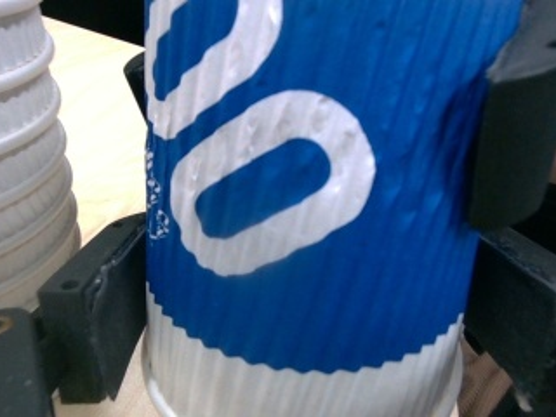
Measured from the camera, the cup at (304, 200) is 5.6 centimeters away.
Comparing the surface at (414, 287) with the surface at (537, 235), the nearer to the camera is the surface at (414, 287).
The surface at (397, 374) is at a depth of 6.7 centimeters.
